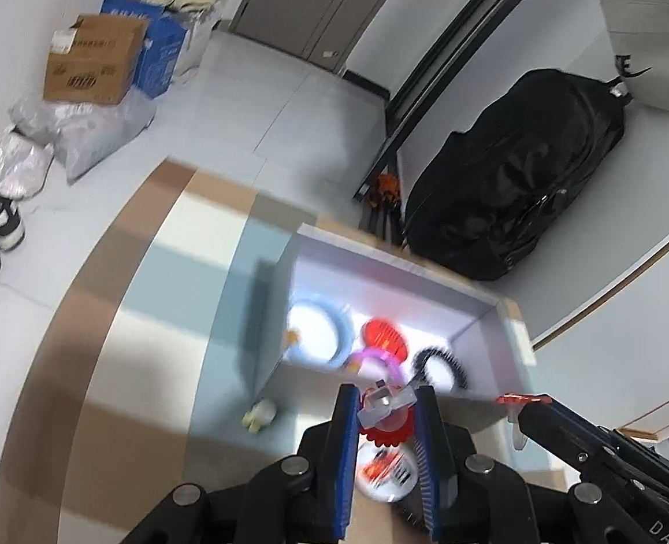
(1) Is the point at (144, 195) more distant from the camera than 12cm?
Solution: Yes.
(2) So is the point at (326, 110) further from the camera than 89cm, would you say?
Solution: Yes.
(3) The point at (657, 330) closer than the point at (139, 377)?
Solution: No.
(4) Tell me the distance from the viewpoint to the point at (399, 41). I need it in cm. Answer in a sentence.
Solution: The camera sees the point at (399, 41) at a depth of 196.5cm.
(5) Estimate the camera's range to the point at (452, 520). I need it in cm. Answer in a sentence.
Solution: The camera sees the point at (452, 520) at a depth of 5.7cm.
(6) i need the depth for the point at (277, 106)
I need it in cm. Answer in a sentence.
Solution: The point at (277, 106) has a depth from the camera of 146.0cm.
